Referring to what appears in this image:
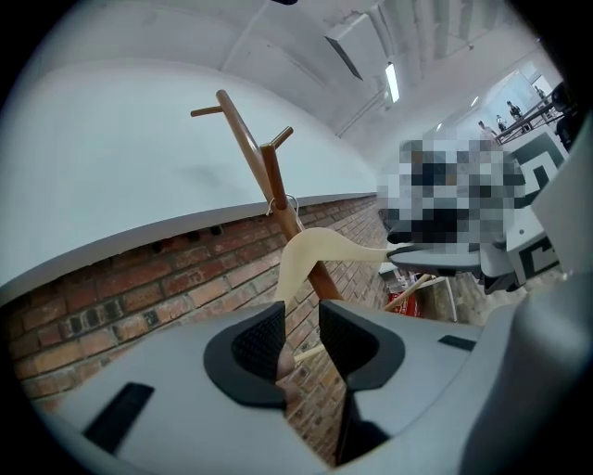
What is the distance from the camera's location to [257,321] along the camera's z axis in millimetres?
81

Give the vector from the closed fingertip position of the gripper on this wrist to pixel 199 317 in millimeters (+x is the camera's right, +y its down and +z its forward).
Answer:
(-269, 163, 183)

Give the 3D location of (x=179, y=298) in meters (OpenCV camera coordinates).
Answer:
(-0.310, 0.163, 0.281)

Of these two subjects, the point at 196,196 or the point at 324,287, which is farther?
the point at 196,196

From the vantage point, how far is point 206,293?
33.0 cm

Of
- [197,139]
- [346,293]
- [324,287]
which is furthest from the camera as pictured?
[346,293]

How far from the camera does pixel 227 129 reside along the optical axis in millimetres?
452

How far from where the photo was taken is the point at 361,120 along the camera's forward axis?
2001mm

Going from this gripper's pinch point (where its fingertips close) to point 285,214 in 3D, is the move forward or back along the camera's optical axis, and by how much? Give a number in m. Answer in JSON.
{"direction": "forward", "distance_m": 0.108}

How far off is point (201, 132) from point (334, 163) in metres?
0.992

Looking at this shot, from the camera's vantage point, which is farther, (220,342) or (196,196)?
(196,196)

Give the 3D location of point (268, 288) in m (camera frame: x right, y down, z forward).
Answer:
(-0.103, 0.177, 0.450)

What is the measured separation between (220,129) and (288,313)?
0.737 m

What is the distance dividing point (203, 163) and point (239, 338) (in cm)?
45.1

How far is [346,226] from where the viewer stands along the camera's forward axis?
3.198ft

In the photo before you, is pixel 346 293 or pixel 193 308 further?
pixel 346 293

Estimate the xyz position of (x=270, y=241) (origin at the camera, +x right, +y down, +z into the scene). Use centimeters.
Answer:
(-11.0, 2.3, 53.2)

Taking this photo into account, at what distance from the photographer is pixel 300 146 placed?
2.734ft

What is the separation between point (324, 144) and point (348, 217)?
78.7 cm

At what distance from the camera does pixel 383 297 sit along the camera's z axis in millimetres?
907

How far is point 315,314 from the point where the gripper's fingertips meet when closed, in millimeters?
473

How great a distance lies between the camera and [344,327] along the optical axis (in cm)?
7.5

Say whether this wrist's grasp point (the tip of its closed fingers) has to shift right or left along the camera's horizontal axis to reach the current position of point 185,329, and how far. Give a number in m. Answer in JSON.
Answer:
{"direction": "left", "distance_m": 0.074}

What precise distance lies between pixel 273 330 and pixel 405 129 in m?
3.227

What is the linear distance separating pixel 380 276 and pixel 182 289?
121.8 cm

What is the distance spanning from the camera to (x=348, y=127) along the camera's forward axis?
7.088ft

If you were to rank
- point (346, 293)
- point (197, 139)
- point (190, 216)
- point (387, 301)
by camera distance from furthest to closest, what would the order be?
1. point (387, 301)
2. point (346, 293)
3. point (197, 139)
4. point (190, 216)
